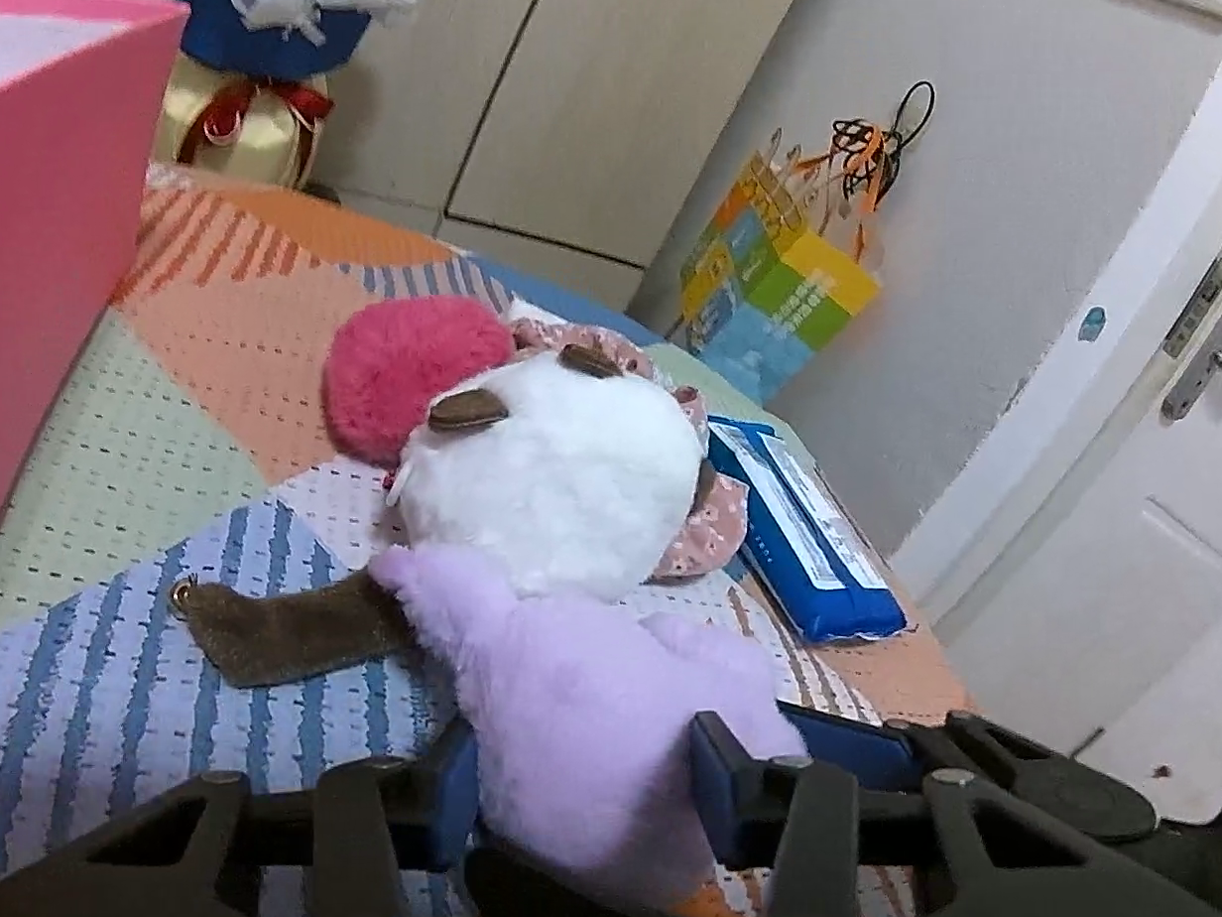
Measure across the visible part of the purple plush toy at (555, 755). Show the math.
Actual size: about 5.4 cm
Edge pixels: (524, 852), (605, 604)
Size in the image = sqrt((605 - 524)^2 + (852 - 604)^2) = 261 px
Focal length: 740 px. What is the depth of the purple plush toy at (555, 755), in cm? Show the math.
Depth = focal length * actual size / size in the image = 740 * 5.4 / 261 = 15.3 cm
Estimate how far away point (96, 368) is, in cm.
20.3
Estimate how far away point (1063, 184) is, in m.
0.509
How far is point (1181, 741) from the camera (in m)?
1.051
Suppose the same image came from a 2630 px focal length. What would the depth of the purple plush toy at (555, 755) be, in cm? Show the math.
Depth = focal length * actual size / size in the image = 2630 * 5.4 / 261 = 54.4 cm
